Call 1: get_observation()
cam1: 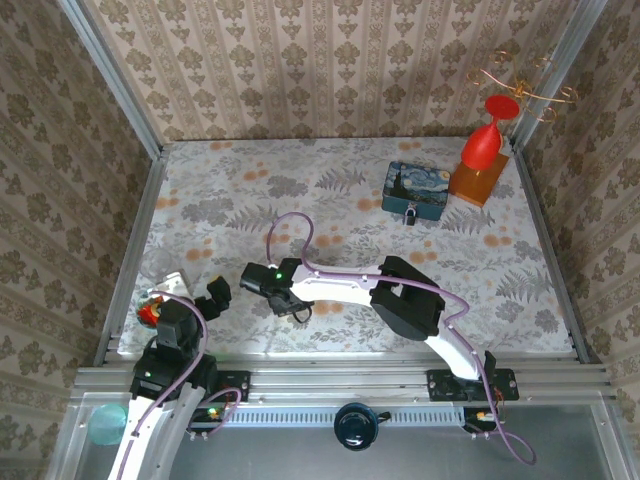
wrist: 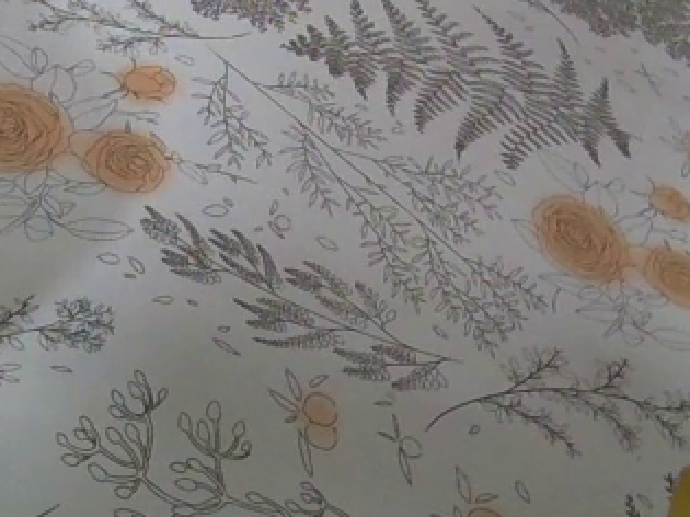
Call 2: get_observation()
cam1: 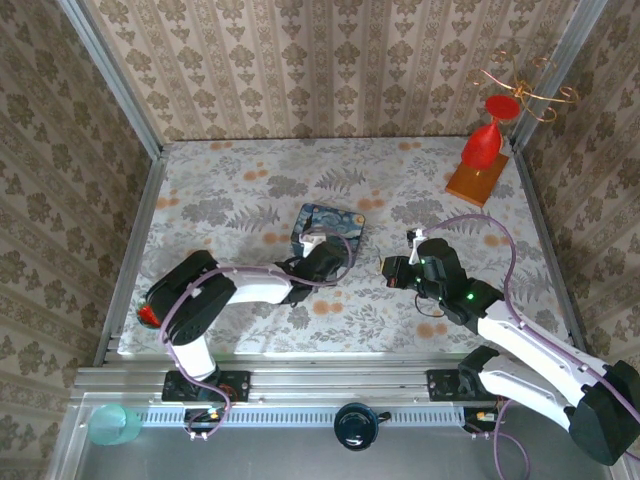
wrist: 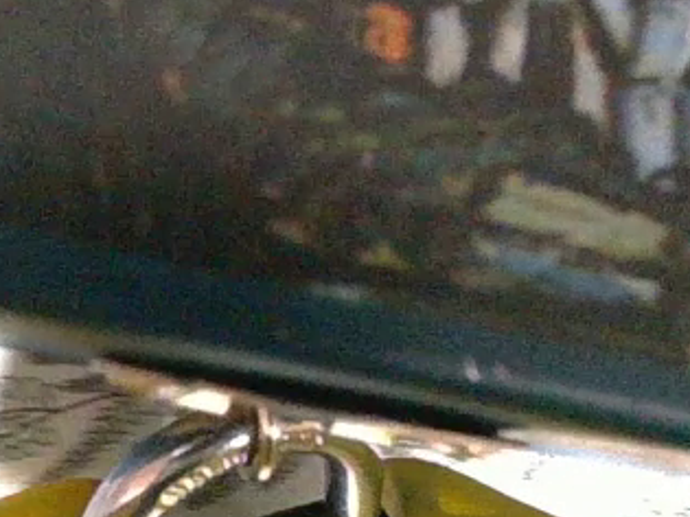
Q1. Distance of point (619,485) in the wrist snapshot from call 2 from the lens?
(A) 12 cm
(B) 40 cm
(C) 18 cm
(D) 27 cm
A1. A

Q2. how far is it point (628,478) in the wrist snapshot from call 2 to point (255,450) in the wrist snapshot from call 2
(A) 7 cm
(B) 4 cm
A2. A

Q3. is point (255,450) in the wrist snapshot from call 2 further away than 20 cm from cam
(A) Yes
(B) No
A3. B

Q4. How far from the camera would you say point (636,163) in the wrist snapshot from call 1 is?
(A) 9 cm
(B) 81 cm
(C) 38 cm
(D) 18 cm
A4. C

